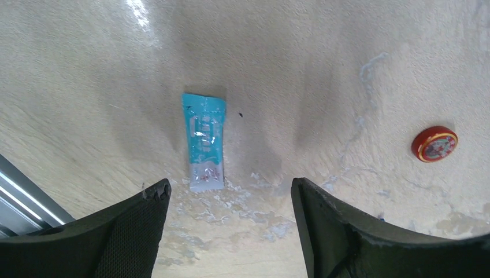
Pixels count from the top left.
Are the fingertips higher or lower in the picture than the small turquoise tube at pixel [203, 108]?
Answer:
Lower.
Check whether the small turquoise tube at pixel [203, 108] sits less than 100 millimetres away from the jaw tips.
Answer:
Yes.
